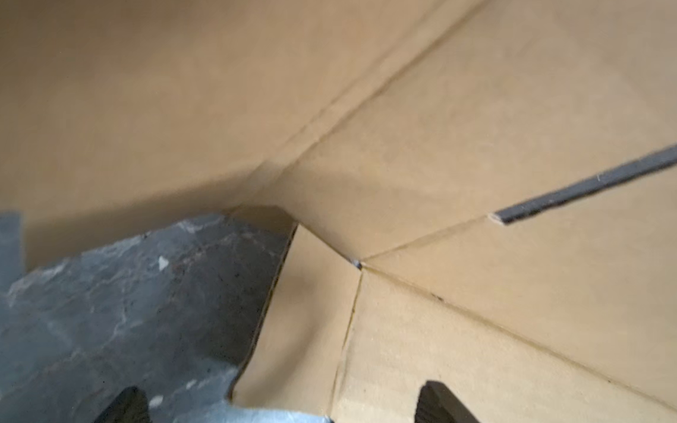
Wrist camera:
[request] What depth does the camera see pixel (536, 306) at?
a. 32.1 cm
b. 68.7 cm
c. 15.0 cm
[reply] c. 15.0 cm
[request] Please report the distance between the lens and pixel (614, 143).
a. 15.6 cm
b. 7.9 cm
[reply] b. 7.9 cm
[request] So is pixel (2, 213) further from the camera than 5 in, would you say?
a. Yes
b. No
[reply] b. No
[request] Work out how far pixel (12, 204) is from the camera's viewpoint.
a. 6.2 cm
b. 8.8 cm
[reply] b. 8.8 cm
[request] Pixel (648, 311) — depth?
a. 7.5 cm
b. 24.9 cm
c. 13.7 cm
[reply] c. 13.7 cm
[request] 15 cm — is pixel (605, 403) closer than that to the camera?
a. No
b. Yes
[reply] a. No
